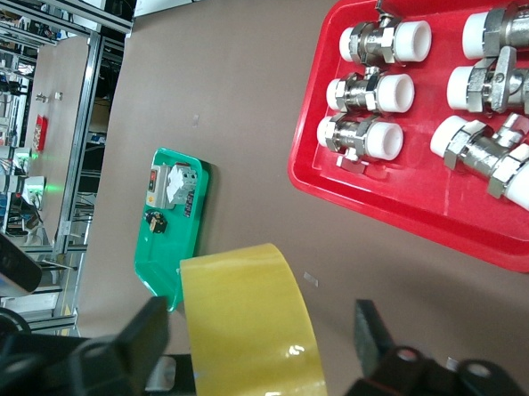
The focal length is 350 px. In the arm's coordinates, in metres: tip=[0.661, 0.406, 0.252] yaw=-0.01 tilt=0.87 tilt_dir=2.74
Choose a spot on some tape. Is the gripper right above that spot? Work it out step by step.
Tape: at (253, 325)
Where the gripper would land: (264, 309)
Gap right in the picture ≈ 0.005 m (measured in the arm's xy plane; from this camera angle, the point appears left of the landing spot)
Gap up in the picture ≈ -0.005 m
Picture right, in the arm's axes = (cos(yaw), sin(yaw)) = (cos(-0.01), sin(-0.01)) = (1.000, -0.010)
Picture up, in the arm's axes = (-sin(yaw), cos(yaw)) = (0.010, 1.000)
Move = gap right · picture right + gap up · picture up = 0.005 · (1.000, -0.010) + (-0.005) · (0.010, 1.000) = (0.005, -0.005) m
Goal = tip + move = (0.661, 0.406) + (0.005, -0.005) = (0.666, 0.401) m
Length of the move = √(0.005² + (-0.005)²) = 0.007 m
Lined up (within 0.02 m)? 0.007 < 0.02, so yes
